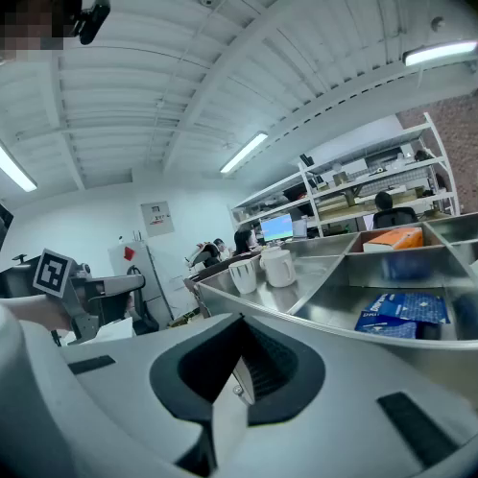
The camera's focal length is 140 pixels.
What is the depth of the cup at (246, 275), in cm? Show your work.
Real size ~ 7.6 cm
Edges: (232, 279), (256, 274)
Size in pixels = sqrt((256 - 232)**2 + (279 - 274)**2) = 25 px
Distance from the camera = focal length * real size / size in pixels = 140 * 7.6 / 25 = 42.6 cm
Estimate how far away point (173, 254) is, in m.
2.389
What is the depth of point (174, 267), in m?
2.365
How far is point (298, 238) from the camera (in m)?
1.779
